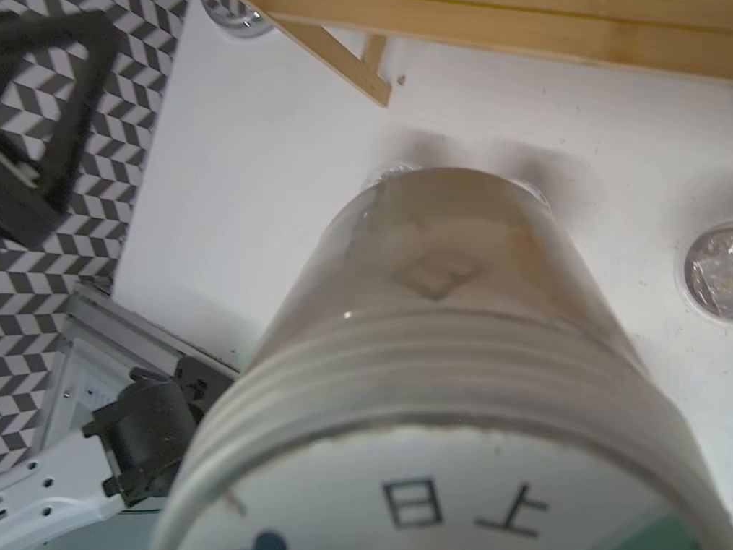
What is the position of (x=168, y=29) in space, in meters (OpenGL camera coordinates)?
(-0.248, 0.294, -0.628)

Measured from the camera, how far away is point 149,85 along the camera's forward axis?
635mm

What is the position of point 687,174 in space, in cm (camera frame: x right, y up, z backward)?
(25.0, 7.3, -34.8)

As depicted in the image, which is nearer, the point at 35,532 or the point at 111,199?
the point at 35,532

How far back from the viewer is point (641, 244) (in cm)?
36.3

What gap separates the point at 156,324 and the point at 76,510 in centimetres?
23.0

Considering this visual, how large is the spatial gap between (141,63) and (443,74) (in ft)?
1.30

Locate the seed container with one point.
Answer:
(435,386)

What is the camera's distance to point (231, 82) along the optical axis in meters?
0.56

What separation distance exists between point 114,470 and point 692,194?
1.612 ft

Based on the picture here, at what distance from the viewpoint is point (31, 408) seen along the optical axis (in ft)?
2.15

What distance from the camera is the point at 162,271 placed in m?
0.59

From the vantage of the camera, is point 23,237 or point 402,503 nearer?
point 402,503

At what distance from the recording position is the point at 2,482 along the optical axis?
0.39 m

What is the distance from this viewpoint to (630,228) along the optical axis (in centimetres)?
36.7

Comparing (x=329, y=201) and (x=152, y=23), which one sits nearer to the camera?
(x=329, y=201)

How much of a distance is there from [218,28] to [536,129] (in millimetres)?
384

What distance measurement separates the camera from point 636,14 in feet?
0.71
